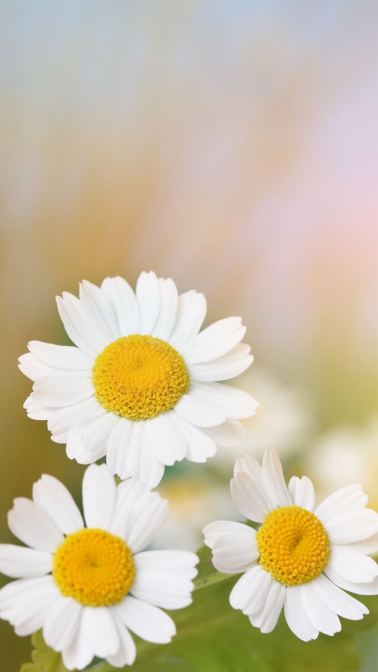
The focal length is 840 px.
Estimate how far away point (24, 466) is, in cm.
11.3
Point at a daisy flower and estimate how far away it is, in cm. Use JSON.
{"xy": [140, 378], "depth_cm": 8.7}
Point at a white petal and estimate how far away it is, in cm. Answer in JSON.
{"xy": [44, 369], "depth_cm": 8.7}
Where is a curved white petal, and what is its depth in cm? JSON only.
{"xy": [165, 578], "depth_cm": 7.3}
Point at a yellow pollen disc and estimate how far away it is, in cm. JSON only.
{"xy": [139, 377], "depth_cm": 8.7}
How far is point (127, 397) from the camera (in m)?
0.085
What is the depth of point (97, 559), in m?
0.073
